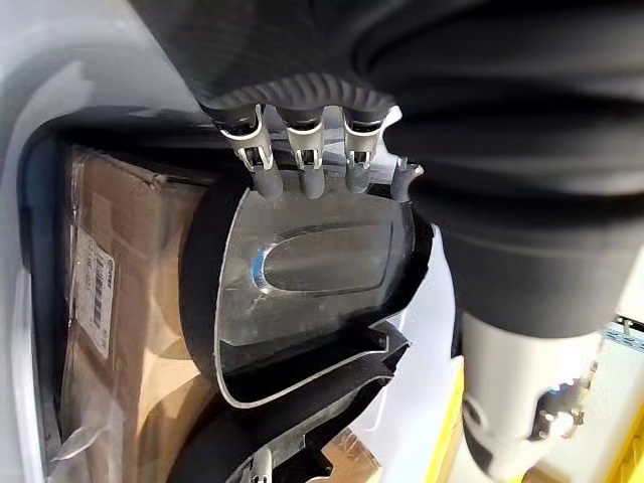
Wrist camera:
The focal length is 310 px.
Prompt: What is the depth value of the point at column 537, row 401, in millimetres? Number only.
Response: 61

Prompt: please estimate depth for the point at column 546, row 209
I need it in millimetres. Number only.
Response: 48

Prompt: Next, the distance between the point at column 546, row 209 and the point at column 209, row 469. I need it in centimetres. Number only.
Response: 22.4

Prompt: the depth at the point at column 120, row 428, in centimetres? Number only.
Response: 20.8

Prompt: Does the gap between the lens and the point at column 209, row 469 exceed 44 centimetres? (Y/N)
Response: N

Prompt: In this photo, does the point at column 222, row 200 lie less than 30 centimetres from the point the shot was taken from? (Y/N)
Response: Y

